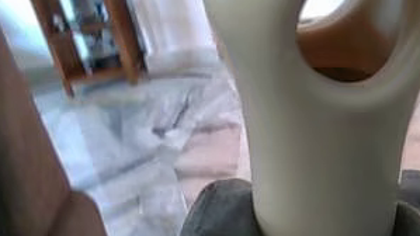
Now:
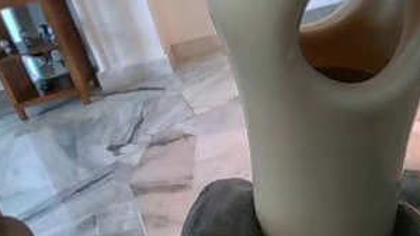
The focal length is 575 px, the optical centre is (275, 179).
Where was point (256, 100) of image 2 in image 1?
on the gripper
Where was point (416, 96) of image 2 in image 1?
on the gripper
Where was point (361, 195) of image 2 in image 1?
on the gripper
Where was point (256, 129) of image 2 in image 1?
on the gripper
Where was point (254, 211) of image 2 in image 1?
on the gripper
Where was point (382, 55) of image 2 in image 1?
on the gripper
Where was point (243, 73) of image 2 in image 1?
on the gripper
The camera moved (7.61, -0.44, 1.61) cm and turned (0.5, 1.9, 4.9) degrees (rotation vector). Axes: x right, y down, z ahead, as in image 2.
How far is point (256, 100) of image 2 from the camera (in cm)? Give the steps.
Same point in image 1: it moves with the camera, so can't triangulate
Depth by eye ≈ 6.7 cm
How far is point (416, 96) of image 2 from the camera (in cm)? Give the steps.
Same point in image 1: it moves with the camera, so can't triangulate
Depth by eye ≈ 7.1 cm
